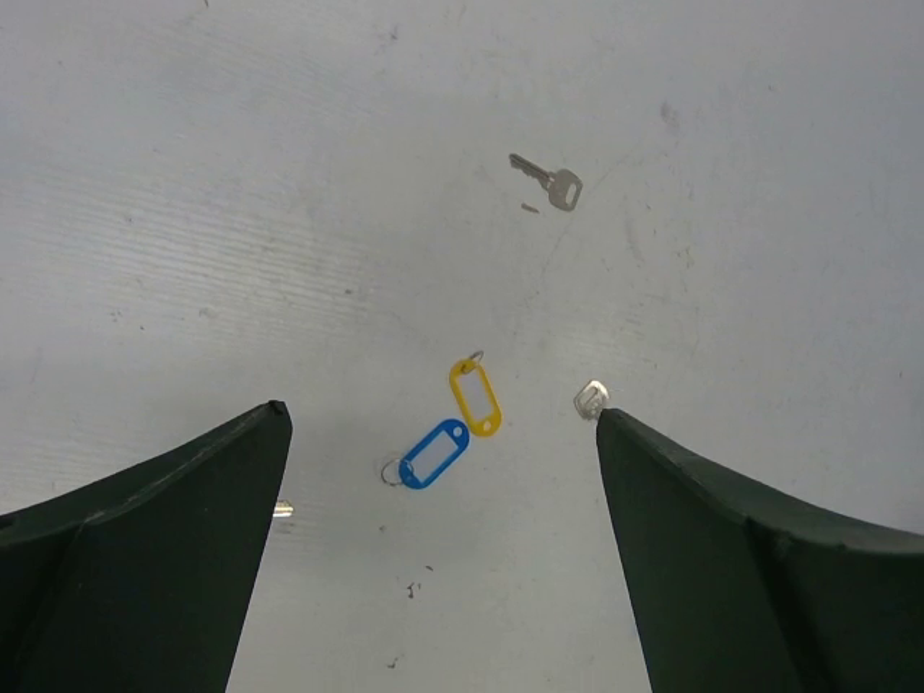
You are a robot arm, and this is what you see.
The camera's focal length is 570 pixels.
Question: If the items were listed from top to bottom as they appear in the image, would the silver key near x=559, y=181 come after the yellow oval plastic tag near x=469, y=383?
A: yes
B: no
Answer: B

Question: If the photo is cropped starting at the lower edge, would the yellow oval plastic tag near x=469, y=383 be removed before the silver key near x=559, y=181?
A: yes
B: no
Answer: A

